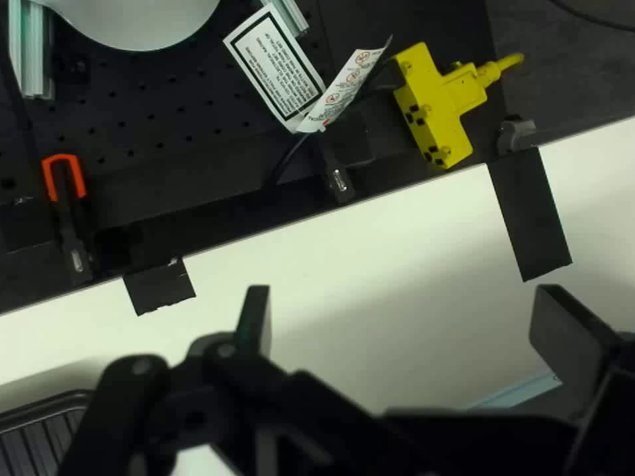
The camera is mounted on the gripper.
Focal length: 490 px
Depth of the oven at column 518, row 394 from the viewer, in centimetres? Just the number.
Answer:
40.6
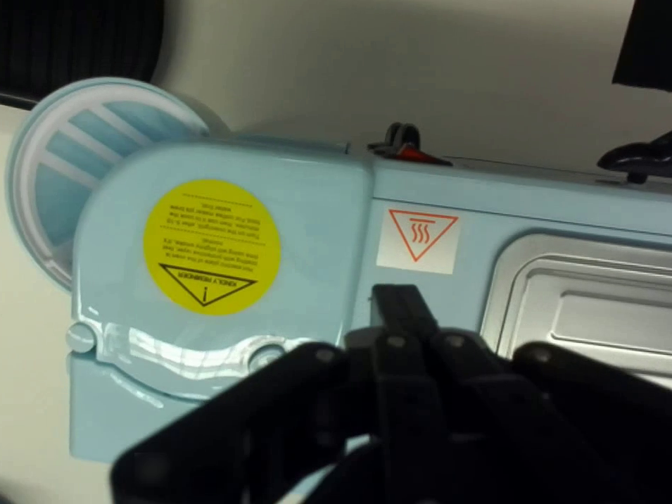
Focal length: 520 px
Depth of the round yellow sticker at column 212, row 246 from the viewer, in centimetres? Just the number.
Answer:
23.5
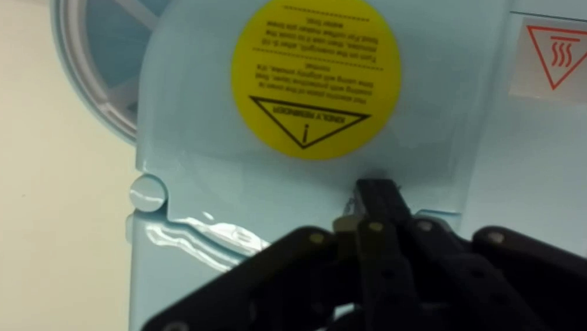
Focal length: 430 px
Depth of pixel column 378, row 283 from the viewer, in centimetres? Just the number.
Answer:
9.5
